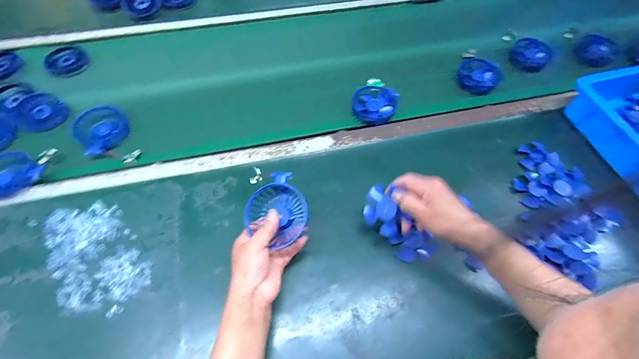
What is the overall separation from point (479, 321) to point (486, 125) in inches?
14.22

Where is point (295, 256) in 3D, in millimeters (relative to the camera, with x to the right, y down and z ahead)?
(-36, 118, 483)

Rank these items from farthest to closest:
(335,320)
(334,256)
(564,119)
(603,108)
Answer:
1. (564,119)
2. (603,108)
3. (334,256)
4. (335,320)

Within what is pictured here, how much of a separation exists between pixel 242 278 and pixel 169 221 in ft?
0.626

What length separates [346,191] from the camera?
54.4 centimetres

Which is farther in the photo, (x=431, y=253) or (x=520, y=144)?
(x=520, y=144)

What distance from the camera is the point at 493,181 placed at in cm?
57.0

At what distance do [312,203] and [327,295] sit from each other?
0.479 ft

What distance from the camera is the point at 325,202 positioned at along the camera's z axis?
528mm

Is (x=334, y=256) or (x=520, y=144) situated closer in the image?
(x=334, y=256)

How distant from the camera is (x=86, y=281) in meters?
0.452

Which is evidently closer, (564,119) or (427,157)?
(427,157)

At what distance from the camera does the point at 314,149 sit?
604 millimetres

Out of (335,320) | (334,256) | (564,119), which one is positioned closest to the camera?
(335,320)

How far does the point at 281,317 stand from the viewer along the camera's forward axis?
0.439 m

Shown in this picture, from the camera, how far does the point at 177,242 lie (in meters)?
0.482

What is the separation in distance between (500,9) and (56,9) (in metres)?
1.393

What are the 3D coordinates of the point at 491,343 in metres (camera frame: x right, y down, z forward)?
(0.230, 0.220, 0.424)

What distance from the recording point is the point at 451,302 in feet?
1.515

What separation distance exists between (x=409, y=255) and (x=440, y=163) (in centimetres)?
18.5

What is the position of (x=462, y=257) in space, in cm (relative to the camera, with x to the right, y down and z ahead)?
(22.0, 12.0, 48.8)

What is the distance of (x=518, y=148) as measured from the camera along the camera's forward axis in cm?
60.8

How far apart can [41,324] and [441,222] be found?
0.558 meters
